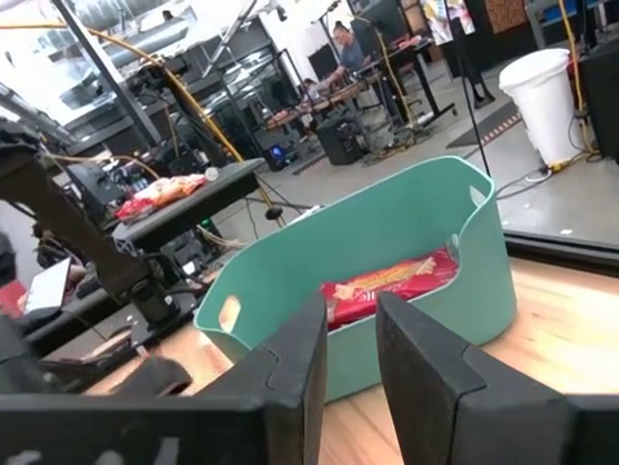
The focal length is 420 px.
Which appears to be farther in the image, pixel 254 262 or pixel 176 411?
pixel 254 262

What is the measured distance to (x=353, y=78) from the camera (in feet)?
13.531

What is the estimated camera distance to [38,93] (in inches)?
166.12

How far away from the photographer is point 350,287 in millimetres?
467

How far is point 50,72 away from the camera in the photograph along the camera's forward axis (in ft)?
14.030

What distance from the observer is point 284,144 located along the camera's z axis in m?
4.945

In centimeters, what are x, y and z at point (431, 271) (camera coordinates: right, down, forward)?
(12.5, 4.0, 42.7)

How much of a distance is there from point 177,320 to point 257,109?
434.3 cm

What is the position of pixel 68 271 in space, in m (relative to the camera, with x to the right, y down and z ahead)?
(-0.597, 0.098, 1.043)

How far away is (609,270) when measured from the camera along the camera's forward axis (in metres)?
0.342

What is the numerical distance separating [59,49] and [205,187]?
4369mm

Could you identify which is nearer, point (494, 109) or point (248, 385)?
point (248, 385)

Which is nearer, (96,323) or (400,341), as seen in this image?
(400,341)

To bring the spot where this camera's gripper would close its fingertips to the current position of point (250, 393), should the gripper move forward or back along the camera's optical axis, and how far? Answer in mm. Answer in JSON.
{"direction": "back", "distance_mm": 51}

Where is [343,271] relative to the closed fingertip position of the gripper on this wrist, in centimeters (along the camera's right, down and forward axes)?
(2.9, 2.9, 39.5)

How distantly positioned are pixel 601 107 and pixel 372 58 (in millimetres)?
2374

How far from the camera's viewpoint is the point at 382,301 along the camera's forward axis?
3.99 inches

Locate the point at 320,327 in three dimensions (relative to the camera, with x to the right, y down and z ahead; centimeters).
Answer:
(0.2, 1.9, 8.5)

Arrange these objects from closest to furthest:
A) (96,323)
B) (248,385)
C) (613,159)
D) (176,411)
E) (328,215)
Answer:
(176,411), (248,385), (328,215), (96,323), (613,159)

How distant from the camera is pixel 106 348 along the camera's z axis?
28.95 inches

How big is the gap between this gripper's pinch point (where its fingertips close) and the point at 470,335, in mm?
266

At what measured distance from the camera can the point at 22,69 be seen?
13.553 ft

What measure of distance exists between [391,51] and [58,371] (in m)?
3.958

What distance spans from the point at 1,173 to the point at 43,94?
4.625m

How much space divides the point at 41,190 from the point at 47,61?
184.66 inches

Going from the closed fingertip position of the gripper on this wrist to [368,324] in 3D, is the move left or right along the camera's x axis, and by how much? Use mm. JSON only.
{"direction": "right", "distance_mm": 34}

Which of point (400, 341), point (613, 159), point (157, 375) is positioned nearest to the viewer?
point (400, 341)
